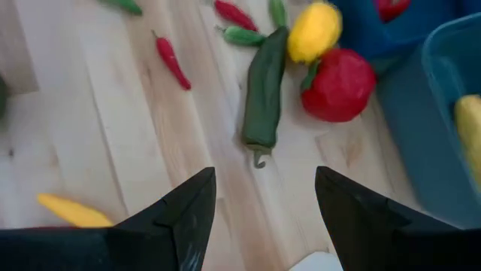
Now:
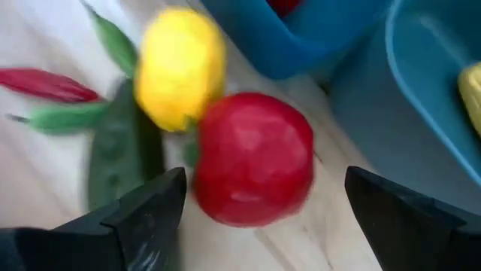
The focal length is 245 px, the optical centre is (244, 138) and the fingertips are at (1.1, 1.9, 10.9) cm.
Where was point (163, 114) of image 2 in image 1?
[301, 50]
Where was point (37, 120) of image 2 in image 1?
[229, 32]
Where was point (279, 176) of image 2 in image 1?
[352, 97]
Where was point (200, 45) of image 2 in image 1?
[332, 22]
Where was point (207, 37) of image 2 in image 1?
[336, 19]
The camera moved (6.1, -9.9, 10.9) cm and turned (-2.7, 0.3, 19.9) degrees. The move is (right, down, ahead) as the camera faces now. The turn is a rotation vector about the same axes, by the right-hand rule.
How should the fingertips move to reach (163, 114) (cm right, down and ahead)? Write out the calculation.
Match in image 1: (301, 50)
Lens distortion: small
Corrected for the turn = (301, 50) rotated by (2.7, -0.3, -19.9) degrees = (265, 23)
Parallax in x = 265 − 163 = 102 px
Pixels from centre = 265 − 244 = 21 px
Depth = (focal length × move right − pixels from centre × move ahead) ÷ parallax = (245 × 6.1 − 21 × 10.9) ÷ 102 = (1494.5 − 228.9) ÷ 102 = 1265.6 ÷ 102 = 12.4 cm
Right of the camera = (x − centre x) × depth ÷ focal length = (163 − 244) × 12.4 ÷ 245 = -4.1 cm
Down from the camera = (y − centre y) × depth ÷ focal length = (114 − 138) × 12.4 ÷ 245 = -1.2 cm
Offset = (right, down, depth) − fingertips = (-4.1, -1.2, 12.4) − (1.1, 1.9, 10.9) = (-5.2, -3.1, 1.5) cm
Between the fingers? no
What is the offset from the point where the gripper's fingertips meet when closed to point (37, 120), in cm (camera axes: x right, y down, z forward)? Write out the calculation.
Match in image 1: (229, 32)
Lens distortion: small
Corrected for the turn = (229, 32) rotated by (2.7, -0.3, -19.9) degrees = (189, 30)
Parallax in x = 189 − 37 = 152 px
Pixels from centre = 189 − 244 = -55 px
Depth = (focal length × move right − pixels from centre × move ahead) ÷ parallax = (245 × 6.1 − (-55) × 10.9) ÷ 152 = (1494.5 − (-599.5)) ÷ 152 = 2094 ÷ 152 = 13.8 cm
Right of the camera = (x − centre x) × depth ÷ focal length = (37 − 244) × 13.8 ÷ 245 = -11.7 cm
Down from the camera = (y − centre y) × depth ÷ focal length = (120 − 138) × 13.8 ÷ 245 = -1.0 cm
Offset = (right, down, depth) − fingertips = (-11.7, -1.0, 13.8) − (1.1, 1.9, 10.9) = (-12.8, -2.9, 2.9) cm
Between the fingers? no
